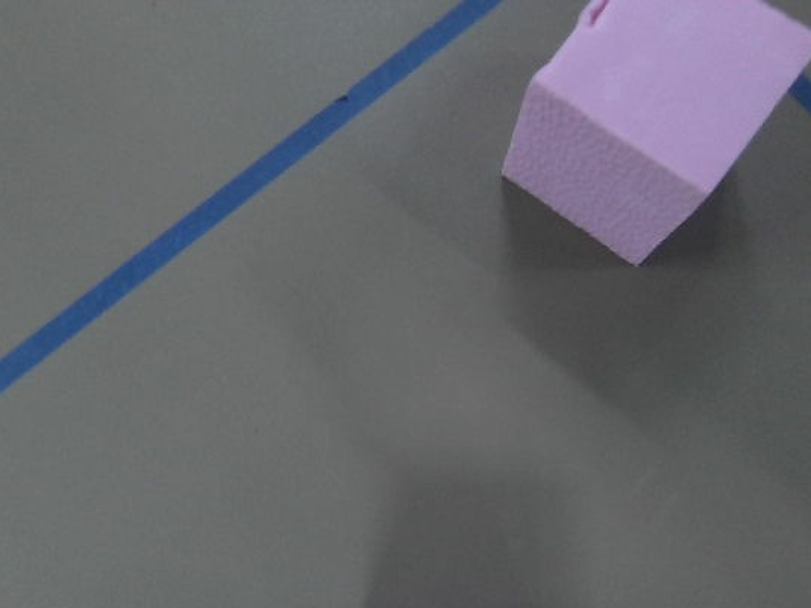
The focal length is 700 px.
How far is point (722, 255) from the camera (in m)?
0.257
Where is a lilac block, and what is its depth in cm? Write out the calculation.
Location: (657, 91)
Opposite edges: (569, 37), (735, 160)
Size in pixels = √((735 − 569)² + (160 − 37)²) = 207 px
Real size ≈ 5.9 cm
Depth = focal length × real size ÷ size in pixels = 700 × 5.9 ÷ 207 = 20.0 cm
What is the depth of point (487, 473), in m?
0.244
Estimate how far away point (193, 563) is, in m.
0.240
